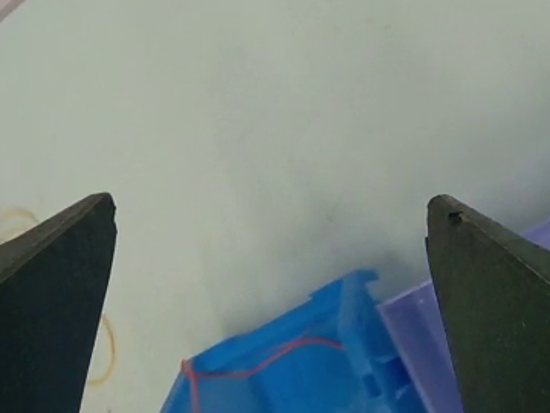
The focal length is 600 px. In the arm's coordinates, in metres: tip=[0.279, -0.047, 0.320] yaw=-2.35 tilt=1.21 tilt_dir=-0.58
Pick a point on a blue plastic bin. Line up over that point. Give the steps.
Blue plastic bin: at (350, 404)
Where the gripper would land: (482, 266)
Offset right in the image ≈ -0.100 m
Offset up in the image ≈ -0.094 m
Image right, in the arm's axes = (cos(yaw), sin(yaw)) = (cos(-2.35), sin(-2.35)) = (-0.703, -0.711)
Image up, in the arm's axes = (-sin(yaw), cos(yaw)) = (0.711, -0.703)
Move = offset right * image right + offset up * image up = -0.100 * (-0.703, -0.711) + (-0.094) * (0.711, -0.703) = (0.003, 0.137) m
New position = tip + move = (0.279, -0.047) + (0.003, 0.137) = (0.282, 0.090) m
Length of the move = sqrt(0.003^2 + 0.137^2) = 0.137 m
Already lined up (within 0.02 m)? 0.137 >= 0.02, so no
